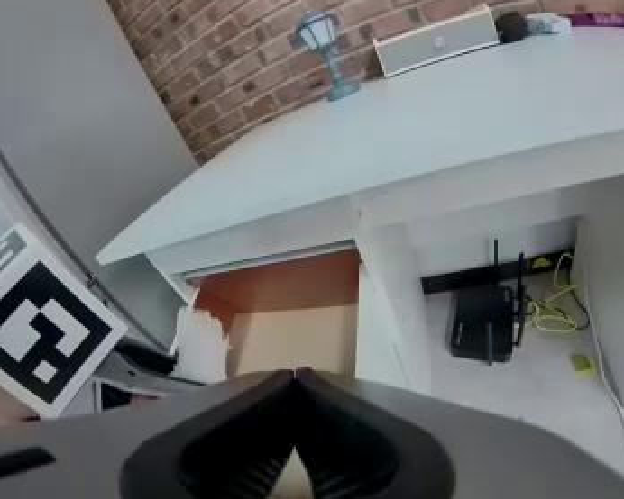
The z-distance from the camera to the spot at pixel (357, 130) is 256 millimeters.
The z-distance from the camera to the small blue lamp at (325, 45) is 453 millimeters.
The z-distance from the camera to the spot at pixel (469, 15) is 381 millimeters.
The z-distance from the camera to the spot at pixel (224, 350) is 228 millimeters.
The z-distance from the camera to the spot at pixel (53, 285) is 99 millimeters.
The z-distance from the camera to the spot at pixel (437, 49) is 436 millimeters.
The range from the camera to the spot at pixel (100, 272) is 456 millimeters.
Along the camera's viewing axis, the spot at pixel (76, 206) is 427 millimeters out.
